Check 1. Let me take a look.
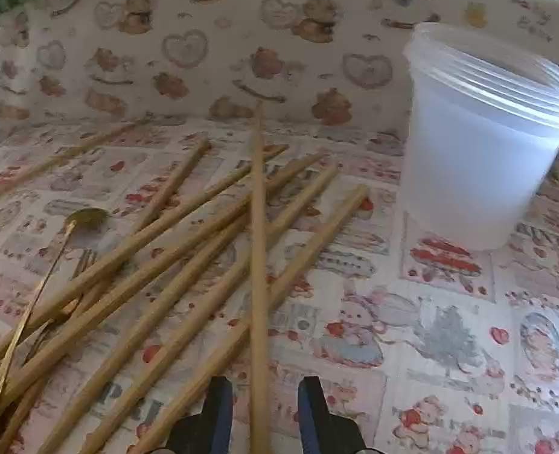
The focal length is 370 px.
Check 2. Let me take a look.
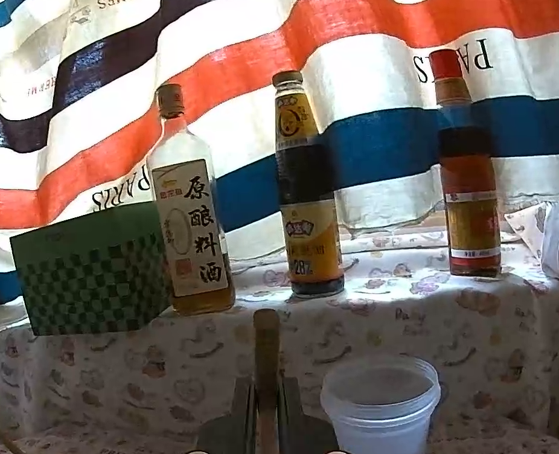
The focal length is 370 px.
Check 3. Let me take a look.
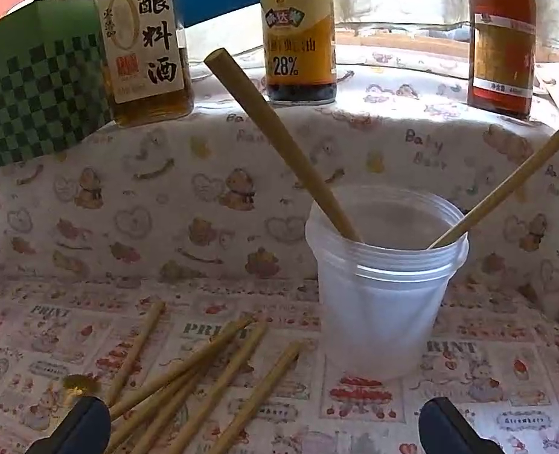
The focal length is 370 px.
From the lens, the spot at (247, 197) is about 29.5 centimetres away.
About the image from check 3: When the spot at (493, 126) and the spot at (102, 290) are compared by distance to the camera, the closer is the spot at (493, 126).
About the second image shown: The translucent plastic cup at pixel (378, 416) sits 22.7 centimetres from the camera.
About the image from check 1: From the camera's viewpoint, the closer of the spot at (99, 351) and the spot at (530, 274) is the spot at (99, 351).
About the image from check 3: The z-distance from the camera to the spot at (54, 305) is 31.3 centimetres.
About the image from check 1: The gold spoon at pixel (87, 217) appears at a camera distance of 21.1 centimetres.
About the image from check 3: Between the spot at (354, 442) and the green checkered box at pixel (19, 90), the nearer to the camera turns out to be the spot at (354, 442).
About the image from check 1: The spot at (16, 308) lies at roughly 16.3 centimetres from the camera.
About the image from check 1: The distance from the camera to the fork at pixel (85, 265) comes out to 18.5 centimetres.
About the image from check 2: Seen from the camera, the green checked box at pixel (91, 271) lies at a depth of 35.9 centimetres.
